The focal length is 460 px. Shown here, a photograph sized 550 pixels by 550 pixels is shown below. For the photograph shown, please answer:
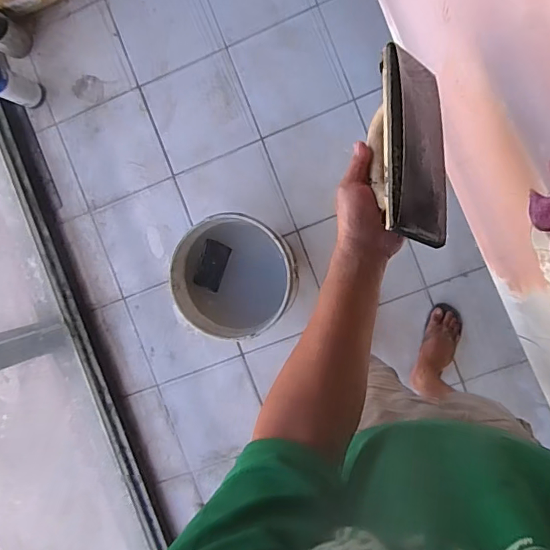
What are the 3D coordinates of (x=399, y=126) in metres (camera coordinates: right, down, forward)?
(0.133, -0.158, 0.477)

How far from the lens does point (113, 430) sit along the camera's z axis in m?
1.635

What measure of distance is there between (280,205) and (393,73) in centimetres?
97.9

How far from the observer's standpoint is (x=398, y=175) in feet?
1.511

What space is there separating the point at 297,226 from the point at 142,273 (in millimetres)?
573

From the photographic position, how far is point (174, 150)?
1.519 meters

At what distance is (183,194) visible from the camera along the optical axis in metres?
1.516

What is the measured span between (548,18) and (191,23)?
4.154 ft

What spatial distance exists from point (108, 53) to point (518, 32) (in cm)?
138.9

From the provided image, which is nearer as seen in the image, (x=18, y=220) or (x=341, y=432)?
(x=341, y=432)

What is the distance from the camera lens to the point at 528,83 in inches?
19.47

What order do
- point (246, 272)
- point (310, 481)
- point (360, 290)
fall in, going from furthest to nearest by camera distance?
point (246, 272) > point (360, 290) > point (310, 481)

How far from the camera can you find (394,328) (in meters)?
1.422

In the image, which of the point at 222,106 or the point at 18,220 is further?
the point at 18,220

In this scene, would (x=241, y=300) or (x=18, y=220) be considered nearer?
(x=241, y=300)

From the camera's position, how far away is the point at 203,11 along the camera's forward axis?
1.442 m

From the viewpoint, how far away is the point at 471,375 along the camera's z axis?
1.402 metres

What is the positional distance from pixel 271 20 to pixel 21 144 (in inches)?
36.58

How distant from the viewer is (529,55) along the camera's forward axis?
480 millimetres

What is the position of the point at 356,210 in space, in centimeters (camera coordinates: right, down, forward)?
(9.3, -7.3, 51.0)

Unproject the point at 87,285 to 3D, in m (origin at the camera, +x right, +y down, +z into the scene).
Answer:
(-0.636, 0.031, 1.636)

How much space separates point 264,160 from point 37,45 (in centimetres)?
86.5

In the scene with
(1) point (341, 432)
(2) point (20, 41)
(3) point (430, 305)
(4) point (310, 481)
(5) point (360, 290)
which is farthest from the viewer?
(2) point (20, 41)
